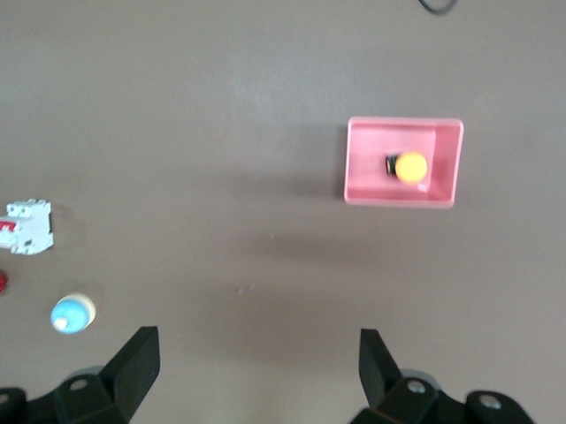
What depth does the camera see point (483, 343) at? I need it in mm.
Point (483, 343) sits about 567 millimetres away.
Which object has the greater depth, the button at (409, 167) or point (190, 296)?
It's point (190, 296).
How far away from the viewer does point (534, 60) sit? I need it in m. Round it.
Looks like 0.47 metres.
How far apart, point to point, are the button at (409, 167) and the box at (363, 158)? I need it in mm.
Close to 93 millimetres.
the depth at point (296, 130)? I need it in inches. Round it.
That's 20 inches.
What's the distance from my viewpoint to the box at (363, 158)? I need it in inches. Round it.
The depth is 20 inches.
